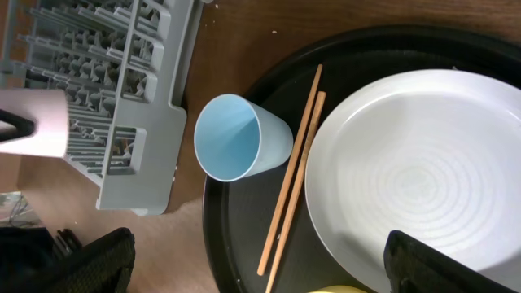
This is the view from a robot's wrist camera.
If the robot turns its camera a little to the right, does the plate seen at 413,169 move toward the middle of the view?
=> yes
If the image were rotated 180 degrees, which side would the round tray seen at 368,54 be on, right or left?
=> left
